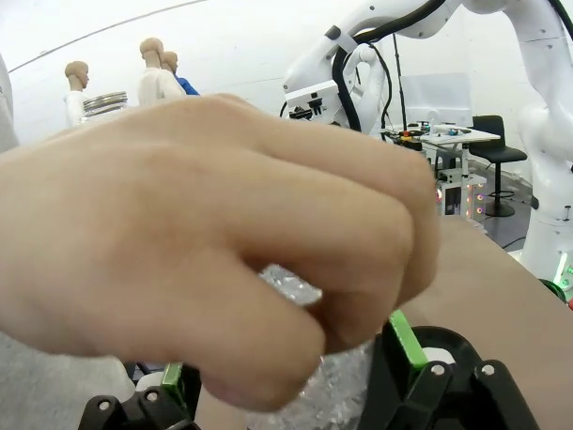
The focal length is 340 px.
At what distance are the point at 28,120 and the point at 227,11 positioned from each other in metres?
2.535

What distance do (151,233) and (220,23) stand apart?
12.428 ft

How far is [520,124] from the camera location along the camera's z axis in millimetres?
628

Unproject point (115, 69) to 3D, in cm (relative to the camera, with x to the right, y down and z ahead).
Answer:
(-183.0, -156.5, 307.9)

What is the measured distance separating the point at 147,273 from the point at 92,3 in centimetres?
413.0

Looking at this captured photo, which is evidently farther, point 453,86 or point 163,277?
point 453,86

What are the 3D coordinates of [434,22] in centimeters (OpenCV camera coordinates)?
(25.1, -33.5, 47.9)

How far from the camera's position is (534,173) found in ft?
2.001

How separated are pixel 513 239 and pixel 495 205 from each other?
2.206 ft

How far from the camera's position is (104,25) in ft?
9.466

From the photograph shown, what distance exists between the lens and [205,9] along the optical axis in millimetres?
3088

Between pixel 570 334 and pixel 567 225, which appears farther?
pixel 567 225

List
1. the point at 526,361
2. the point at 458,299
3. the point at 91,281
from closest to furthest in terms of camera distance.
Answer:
the point at 91,281 < the point at 526,361 < the point at 458,299

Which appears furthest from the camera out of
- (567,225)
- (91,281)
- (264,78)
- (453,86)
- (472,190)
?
(264,78)

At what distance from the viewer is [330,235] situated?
2.81 inches

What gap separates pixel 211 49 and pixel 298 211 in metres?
3.731

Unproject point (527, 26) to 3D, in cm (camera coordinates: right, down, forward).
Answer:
(44.9, -36.3, 44.8)

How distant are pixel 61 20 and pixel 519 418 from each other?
4324 millimetres

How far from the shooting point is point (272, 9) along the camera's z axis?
3221 mm

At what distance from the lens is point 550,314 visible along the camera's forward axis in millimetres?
382

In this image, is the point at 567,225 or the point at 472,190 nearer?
the point at 567,225

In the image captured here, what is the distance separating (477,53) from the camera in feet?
10.978

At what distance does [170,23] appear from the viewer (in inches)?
120.60
